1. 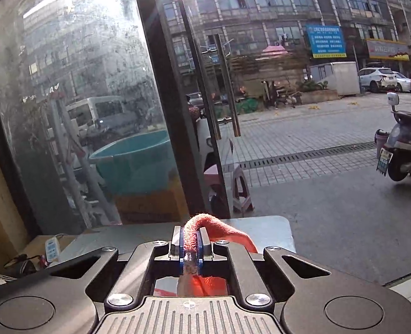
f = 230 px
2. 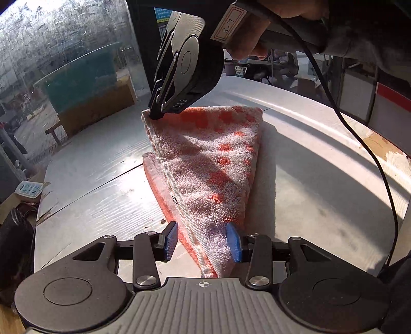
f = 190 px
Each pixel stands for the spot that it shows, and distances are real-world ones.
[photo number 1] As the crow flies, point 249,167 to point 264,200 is 1.00 meters.
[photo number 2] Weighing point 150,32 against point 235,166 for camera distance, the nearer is point 235,166.
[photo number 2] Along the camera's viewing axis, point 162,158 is 0.21 meters out.
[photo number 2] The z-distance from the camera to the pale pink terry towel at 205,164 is 0.21 meters.
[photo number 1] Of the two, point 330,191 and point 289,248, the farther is point 330,191.
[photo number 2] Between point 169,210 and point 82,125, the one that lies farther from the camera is point 82,125.
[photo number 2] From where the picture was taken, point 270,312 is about 0.04 meters away.
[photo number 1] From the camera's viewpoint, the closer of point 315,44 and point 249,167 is point 249,167.
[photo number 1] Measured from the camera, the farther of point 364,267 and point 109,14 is point 364,267.
